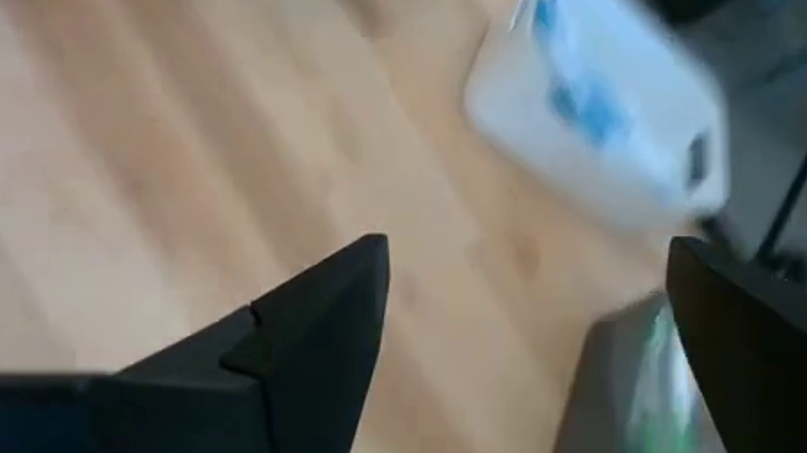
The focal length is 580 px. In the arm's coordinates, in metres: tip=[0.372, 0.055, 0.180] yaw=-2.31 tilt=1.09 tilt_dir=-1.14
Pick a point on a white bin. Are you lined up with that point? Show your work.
White bin: at (599, 105)
Spot straight below the gripper: (223, 415)
Offset right in the picture ≈ 0.196 m
Offset up in the picture ≈ 0.220 m
Picture right, in the arm's axes = (cos(yaw), sin(yaw)) = (cos(-2.31), sin(-2.31)) = (-0.674, -0.739)
Picture up, in the arm's axes = (-sin(yaw), cos(yaw)) = (0.739, -0.674)
Move = offset right · picture right + offset up · picture up = 0.196 · (-0.674, -0.739) + 0.220 · (0.739, -0.674) = (0.030, -0.293) m
Goal = tip + move = (0.372, 0.055) + (0.030, -0.293) = (0.402, -0.238) m
Distance to move = √(0.030² + (-0.293)²) = 0.295 m
Lined up (within 0.02 m)? 0.295 ≥ 0.02, so no
